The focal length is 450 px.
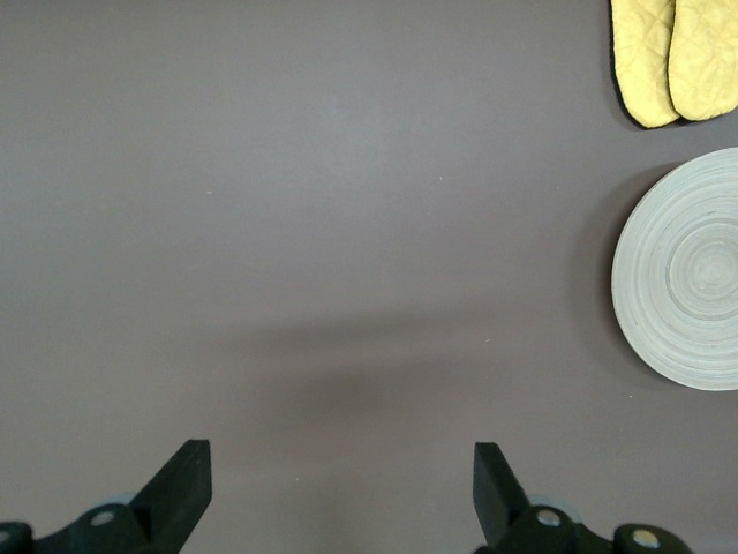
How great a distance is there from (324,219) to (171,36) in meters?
0.272

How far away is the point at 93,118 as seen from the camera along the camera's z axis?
1.705 ft

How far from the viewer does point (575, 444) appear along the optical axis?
595 millimetres

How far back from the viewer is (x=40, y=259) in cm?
54.1

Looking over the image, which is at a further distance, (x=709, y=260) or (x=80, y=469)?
(x=80, y=469)

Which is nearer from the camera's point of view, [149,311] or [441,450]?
[149,311]

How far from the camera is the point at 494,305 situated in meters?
0.564

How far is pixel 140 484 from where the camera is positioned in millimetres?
586

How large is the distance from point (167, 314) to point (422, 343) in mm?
321

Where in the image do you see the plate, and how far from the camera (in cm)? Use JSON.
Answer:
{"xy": [686, 271], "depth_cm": 54.5}

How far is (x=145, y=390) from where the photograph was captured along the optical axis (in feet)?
1.865

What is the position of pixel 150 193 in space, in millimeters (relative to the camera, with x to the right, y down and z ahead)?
(-267, -107, 534)

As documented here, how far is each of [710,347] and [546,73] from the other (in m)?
0.399

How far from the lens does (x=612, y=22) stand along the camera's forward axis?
519 mm

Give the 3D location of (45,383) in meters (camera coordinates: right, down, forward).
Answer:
(-0.416, 0.129, 0.564)

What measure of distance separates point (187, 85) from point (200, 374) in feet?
1.148

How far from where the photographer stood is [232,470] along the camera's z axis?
23.11 inches

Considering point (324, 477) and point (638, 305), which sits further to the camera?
point (324, 477)
